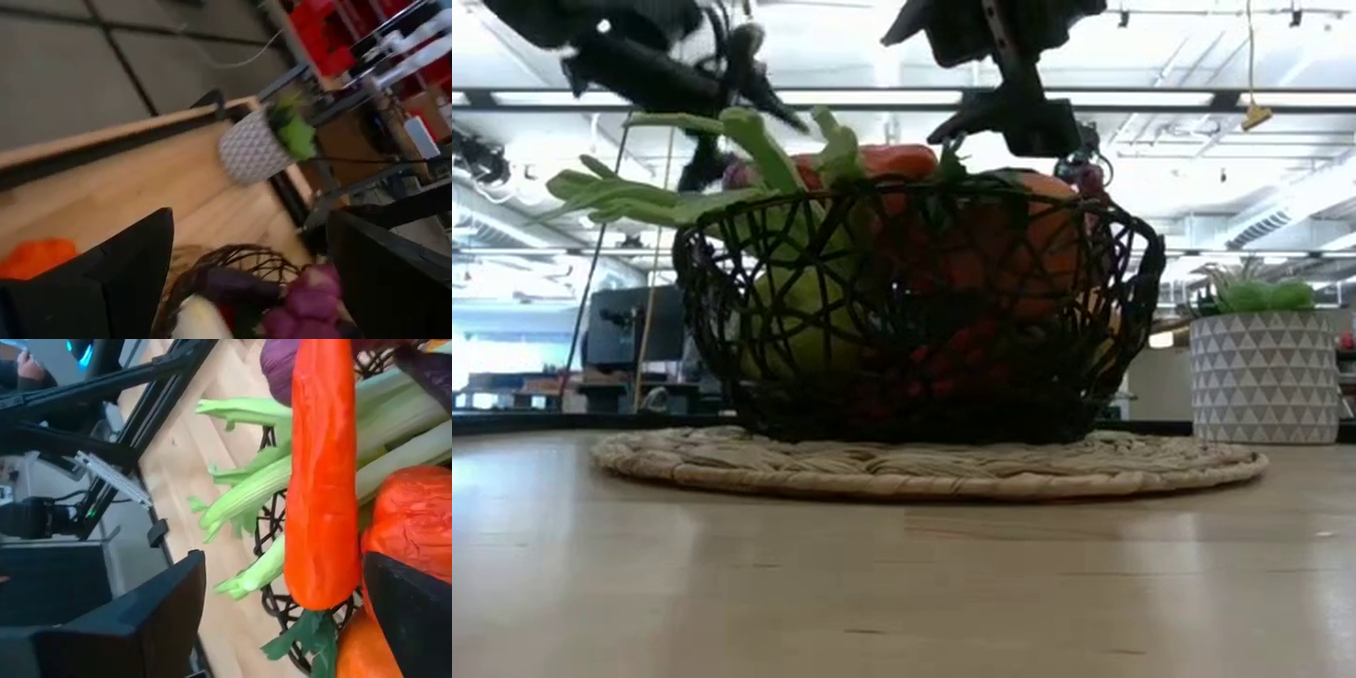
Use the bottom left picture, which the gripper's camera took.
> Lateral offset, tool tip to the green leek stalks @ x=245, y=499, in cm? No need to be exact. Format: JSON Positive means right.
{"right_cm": -2}
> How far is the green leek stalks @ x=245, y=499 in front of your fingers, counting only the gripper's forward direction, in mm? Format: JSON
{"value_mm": 87}
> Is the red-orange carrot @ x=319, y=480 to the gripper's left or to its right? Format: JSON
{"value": "right"}
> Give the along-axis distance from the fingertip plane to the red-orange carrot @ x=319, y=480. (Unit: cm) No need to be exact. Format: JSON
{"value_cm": 4}
